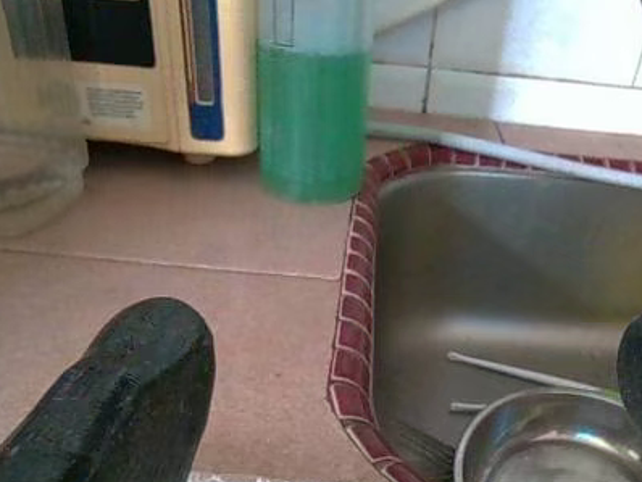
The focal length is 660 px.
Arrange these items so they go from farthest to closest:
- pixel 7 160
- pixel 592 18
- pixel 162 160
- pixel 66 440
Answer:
pixel 592 18
pixel 162 160
pixel 7 160
pixel 66 440

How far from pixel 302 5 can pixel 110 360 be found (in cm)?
27.3

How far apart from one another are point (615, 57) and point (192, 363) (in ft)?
1.642

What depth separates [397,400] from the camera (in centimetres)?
44.4

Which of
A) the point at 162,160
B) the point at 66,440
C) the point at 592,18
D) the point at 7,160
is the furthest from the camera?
the point at 592,18

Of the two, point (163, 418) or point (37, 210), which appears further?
point (37, 210)

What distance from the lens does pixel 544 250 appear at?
1.567 ft

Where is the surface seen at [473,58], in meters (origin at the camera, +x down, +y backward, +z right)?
(-0.142, -0.510, 0.120)

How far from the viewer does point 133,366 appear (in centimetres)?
8.1

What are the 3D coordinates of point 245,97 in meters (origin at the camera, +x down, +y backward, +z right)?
(-0.076, -0.357, -0.039)

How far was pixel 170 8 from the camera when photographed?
1.105ft

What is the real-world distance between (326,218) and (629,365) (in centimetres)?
27.0

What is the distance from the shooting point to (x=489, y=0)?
489 millimetres

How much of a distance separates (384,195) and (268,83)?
116mm

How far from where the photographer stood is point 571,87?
20.08 inches

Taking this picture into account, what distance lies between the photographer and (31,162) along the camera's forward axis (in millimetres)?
327

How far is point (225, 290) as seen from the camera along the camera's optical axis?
293mm

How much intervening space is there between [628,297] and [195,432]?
473 millimetres

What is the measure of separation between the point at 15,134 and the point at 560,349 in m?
0.404

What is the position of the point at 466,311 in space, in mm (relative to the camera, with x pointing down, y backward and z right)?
(56, -501, 116)

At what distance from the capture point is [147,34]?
34.4cm

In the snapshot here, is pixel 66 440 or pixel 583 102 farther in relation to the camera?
pixel 583 102

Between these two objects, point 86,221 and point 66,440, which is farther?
point 86,221
